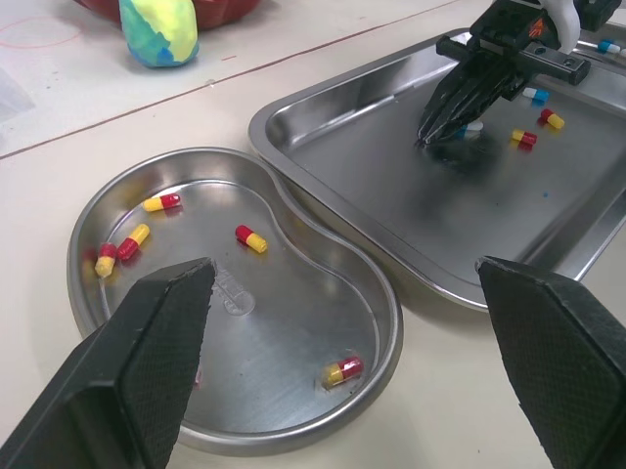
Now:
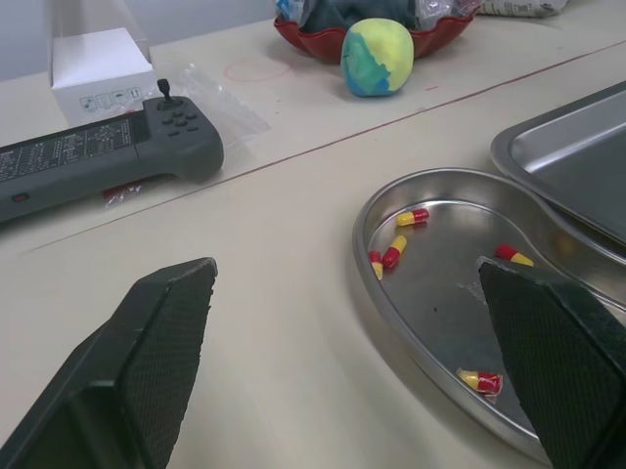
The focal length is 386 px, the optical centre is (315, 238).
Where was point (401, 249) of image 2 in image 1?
[141, 239]
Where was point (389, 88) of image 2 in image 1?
[174, 59]
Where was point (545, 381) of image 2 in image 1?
on the gripper
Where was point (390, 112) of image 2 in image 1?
[177, 86]
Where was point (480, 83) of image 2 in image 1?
[278, 53]
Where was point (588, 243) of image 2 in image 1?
[307, 219]
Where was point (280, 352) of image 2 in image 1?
out of view
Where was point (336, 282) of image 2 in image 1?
[58, 284]
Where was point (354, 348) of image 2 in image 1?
[56, 357]
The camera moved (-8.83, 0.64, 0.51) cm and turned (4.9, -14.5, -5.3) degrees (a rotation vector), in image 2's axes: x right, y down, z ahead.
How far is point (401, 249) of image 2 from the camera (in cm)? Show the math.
In image 1: (141, 239)
Lens distortion: small
Without the rotation = (141, 239) rotated by (-4.9, 14.5, 5.3) degrees = (247, 260)
Disparity in x = 247 - 401 = -154 px
Pixels from centre = 247 - 315 = -68 px
Depth = (focal length * move right - pixels from centre * move ahead) / disparity = (386 * (-8.83) - (-68) * 0.51) / (-154) = (-3408.38 - (-34.68)) / (-154) = -3373.7 / (-154) = 21.9 cm
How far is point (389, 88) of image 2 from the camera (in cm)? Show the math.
In image 1: (174, 59)
Lens distortion: small
Without the rotation = (174, 59) rotated by (-4.9, 14.5, 5.3) degrees = (294, 99)
Disparity in x = 294 - 389 = -95 px
Pixels from centre = 294 - 315 = -21 px
Depth = (focal length * move right - pixels from centre * move ahead) / disparity = (386 * (-8.83) - (-21) * 0.51) / (-95) = (-3408.38 - (-10.71)) / (-95) = -3397.67 / (-95) = 35.8 cm
